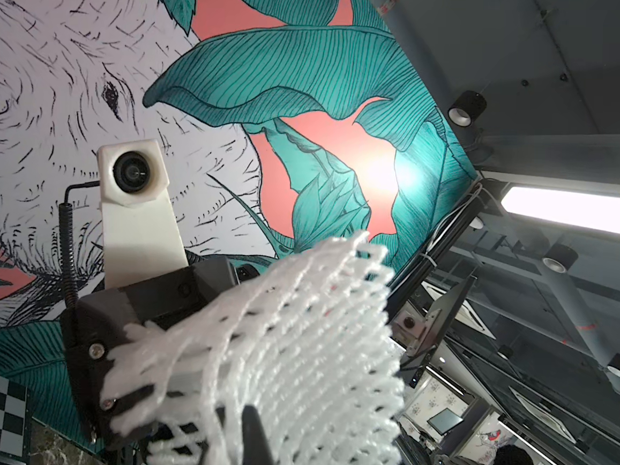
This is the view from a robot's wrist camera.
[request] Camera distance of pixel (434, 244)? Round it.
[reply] 0.91m
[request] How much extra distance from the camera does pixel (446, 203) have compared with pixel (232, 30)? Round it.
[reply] 0.29m
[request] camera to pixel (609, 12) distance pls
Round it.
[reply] 2.44m
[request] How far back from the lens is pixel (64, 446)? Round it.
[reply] 0.55m
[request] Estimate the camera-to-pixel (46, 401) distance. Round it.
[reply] 0.60m
